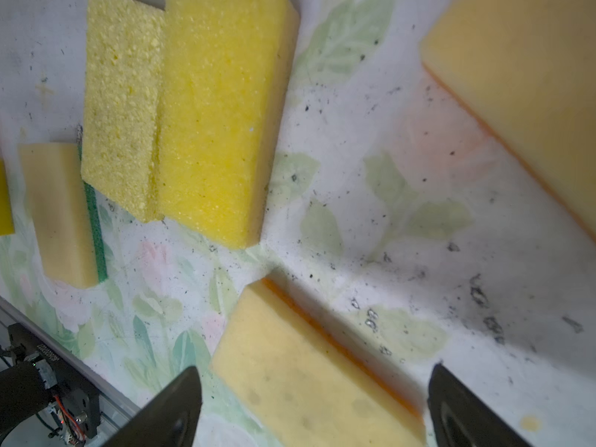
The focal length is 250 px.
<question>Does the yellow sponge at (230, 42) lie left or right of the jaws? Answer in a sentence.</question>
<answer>From the hand's current position, the yellow sponge at (230, 42) is to the left.</answer>
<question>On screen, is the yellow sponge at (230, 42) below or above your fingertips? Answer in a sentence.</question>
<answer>In the photo, the yellow sponge at (230, 42) is above the fingertips.</answer>
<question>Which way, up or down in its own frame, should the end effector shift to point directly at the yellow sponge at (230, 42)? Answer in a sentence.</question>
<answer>In gripper coordinates, pointing straight at the yellow sponge at (230, 42) requires the gripper to move up.</answer>
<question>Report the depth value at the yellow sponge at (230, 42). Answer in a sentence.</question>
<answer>The range from the camera to the yellow sponge at (230, 42) is 11.8 cm.</answer>
